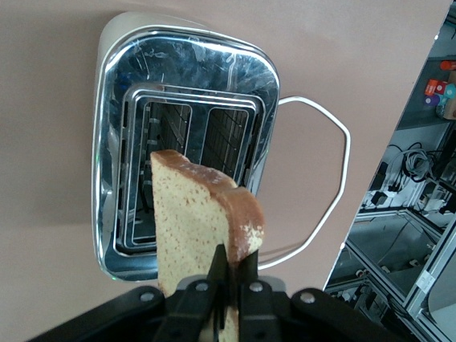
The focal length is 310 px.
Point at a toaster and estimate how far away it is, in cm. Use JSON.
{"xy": [186, 88], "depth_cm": 24.5}
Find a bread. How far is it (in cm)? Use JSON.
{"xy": [204, 213], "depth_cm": 16.2}
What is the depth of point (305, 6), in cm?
45.1
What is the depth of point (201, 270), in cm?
17.7
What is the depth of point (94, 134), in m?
0.240
